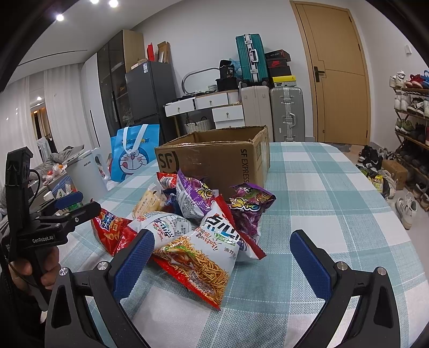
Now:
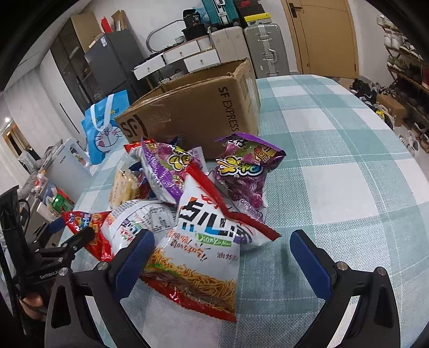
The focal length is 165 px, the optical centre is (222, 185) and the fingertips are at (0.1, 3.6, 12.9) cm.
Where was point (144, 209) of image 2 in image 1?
[173, 216]
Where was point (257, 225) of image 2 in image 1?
[252, 244]
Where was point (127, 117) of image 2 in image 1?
[166, 151]
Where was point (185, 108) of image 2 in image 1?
[216, 158]
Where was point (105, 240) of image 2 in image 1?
[132, 232]
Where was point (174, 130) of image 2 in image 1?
[201, 172]
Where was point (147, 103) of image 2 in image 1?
[187, 146]
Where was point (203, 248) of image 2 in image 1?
[217, 242]
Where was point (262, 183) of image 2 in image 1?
[258, 218]
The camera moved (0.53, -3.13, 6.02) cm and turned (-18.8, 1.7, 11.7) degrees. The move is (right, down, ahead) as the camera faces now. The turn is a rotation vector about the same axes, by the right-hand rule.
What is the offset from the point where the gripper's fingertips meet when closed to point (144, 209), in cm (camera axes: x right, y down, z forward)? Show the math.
Match in image 1: (173, 216)
Lens distortion: small
With the camera's turn undone = (173, 216) rotated by (18.8, -1.7, -11.7) degrees = (170, 172)
Parallax in y = 172 - 209 = -37 px
Pixels from centre = 172 - 185 = -13 px
Depth = (focal length × move down - pixels from centre × move ahead) / parallax = (165 × (-3.13) - (-13) × 6.02) / (-37) = (-516.45 - (-78.26)) / (-37) = -438.19 / (-37) = 11.8 cm
Right of the camera ≈ -6.1 cm
Down from the camera ≈ 1.8 cm
From the fingertips = (right, down, depth) - fingertips = (-6.1, 1.8, 11.8) - (0.1, 3.6, 12.9) = (-6.2, -1.8, -1.1) cm
Between the fingers? no
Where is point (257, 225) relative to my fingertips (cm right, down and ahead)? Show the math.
Match in image 1: (252, 244)
Lens distortion: small
With the camera's turn undone = (252, 244) rotated by (18.8, -1.7, -11.7) degrees = (251, 181)
Parallax in y = 181 - 225 = -44 px
Pixels from centre = 181 - 185 = -4 px
Depth = (focal length × move down - pixels from centre × move ahead) / parallax = (165 × (-3.13) - (-4) × 6.02) / (-44) = (-516.45 - (-24.08)) / (-44) = -492.37 / (-44) = 11.2 cm
Right of the camera ≈ 2.5 cm
Down from the camera ≈ 2.8 cm
From the fingertips = (right, down, depth) - fingertips = (2.5, 2.8, 11.2) - (0.1, 3.6, 12.9) = (2.4, -0.8, -1.7) cm
Between the fingers? maybe
